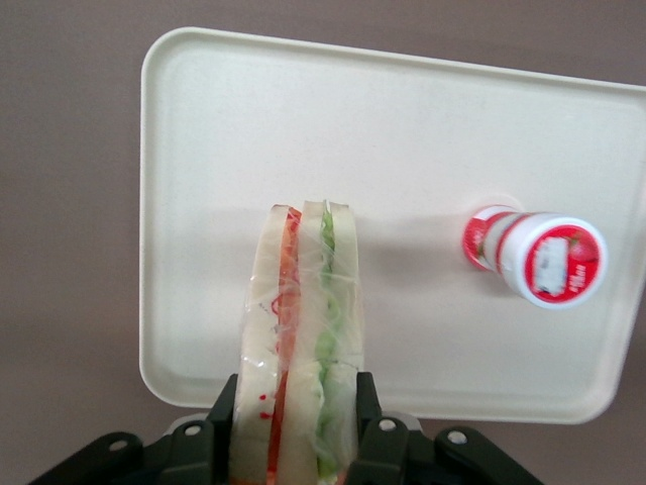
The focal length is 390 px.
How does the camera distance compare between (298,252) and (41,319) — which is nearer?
(298,252)

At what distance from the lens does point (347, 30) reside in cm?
26.1

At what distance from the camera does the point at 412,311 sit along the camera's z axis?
0.993 feet

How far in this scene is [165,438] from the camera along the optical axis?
0.117 meters

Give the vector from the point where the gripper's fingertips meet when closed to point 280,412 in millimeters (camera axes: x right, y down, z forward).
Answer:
(-3, 2, -33)

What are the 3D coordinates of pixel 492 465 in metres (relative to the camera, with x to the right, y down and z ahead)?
(0.040, 0.053, 0.095)

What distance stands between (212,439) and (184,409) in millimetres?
229

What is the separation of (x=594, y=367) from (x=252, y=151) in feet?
1.070

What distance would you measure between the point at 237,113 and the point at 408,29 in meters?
0.129

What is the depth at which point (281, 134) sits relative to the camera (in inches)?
10.60

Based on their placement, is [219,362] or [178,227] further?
[219,362]

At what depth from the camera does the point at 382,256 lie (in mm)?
291

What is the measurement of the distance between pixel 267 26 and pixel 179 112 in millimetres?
82

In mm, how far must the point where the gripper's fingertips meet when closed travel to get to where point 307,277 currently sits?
41

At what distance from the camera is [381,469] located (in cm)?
8.7

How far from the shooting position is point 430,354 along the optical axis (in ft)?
1.021

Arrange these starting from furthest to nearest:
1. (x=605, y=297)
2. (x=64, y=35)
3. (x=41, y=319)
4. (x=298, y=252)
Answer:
(x=605, y=297)
(x=41, y=319)
(x=64, y=35)
(x=298, y=252)

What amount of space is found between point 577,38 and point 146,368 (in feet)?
1.275

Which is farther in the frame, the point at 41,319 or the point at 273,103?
the point at 41,319

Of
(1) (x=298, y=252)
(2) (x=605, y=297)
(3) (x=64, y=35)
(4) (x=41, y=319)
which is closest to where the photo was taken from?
(1) (x=298, y=252)

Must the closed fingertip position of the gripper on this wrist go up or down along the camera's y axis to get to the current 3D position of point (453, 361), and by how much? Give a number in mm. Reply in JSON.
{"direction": "down", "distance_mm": 38}

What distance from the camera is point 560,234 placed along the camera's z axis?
0.212 metres

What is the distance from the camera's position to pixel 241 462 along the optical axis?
0.121 meters

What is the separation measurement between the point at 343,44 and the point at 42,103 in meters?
0.204

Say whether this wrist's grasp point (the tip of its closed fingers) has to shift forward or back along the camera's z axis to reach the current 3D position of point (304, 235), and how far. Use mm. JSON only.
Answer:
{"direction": "forward", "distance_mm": 29}

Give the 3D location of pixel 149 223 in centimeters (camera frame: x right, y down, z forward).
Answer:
(-12.2, -1.7, 27.1)

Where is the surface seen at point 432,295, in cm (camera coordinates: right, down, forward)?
(8.2, 3.6, 30.1)
